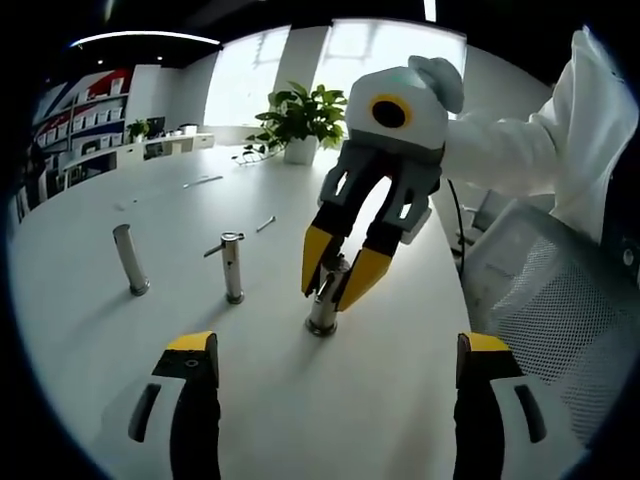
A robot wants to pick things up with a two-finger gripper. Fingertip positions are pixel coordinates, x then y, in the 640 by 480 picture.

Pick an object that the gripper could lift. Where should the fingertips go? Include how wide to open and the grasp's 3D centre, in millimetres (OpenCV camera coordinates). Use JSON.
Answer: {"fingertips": [[213, 263], [245, 279]], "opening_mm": 35, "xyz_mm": [-83, 21, 153]}

